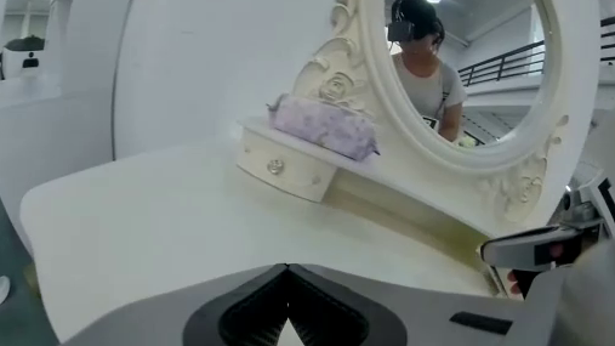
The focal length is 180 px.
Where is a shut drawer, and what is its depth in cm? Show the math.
Pixel: (285, 169)
Endpoints: (240, 147), (327, 186)
Apparent size = √((327 − 240)² + (186 − 147)²) = 95 px
True size ≈ 16.1 cm
Depth = focal length × true size / apparent size = 180 × 16.1 / 95 = 30.5 cm
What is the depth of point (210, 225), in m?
0.190
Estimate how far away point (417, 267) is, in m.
0.223
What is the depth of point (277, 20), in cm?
32.3
